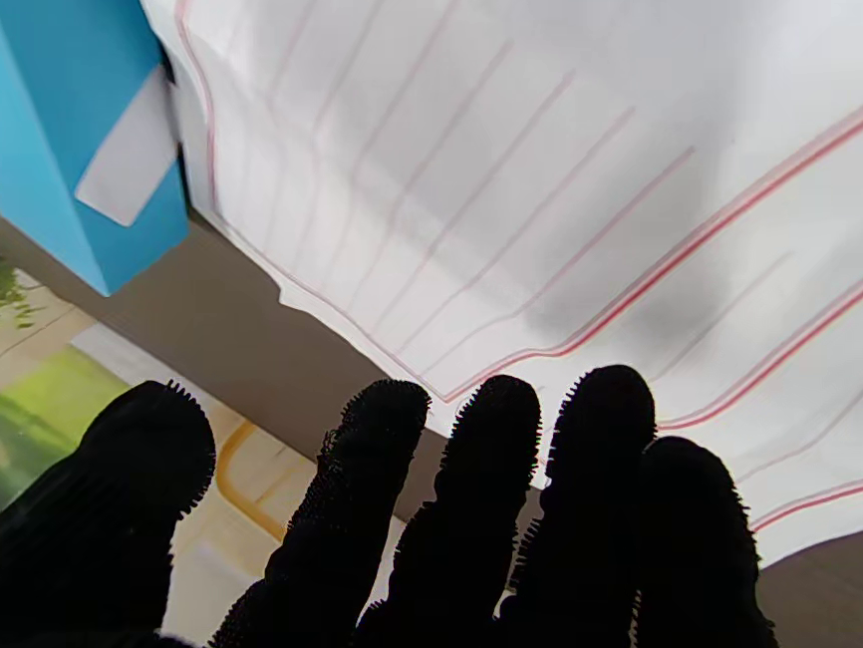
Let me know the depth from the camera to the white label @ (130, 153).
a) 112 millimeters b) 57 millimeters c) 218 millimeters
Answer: c
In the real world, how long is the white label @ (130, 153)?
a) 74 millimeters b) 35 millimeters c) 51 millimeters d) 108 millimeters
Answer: c
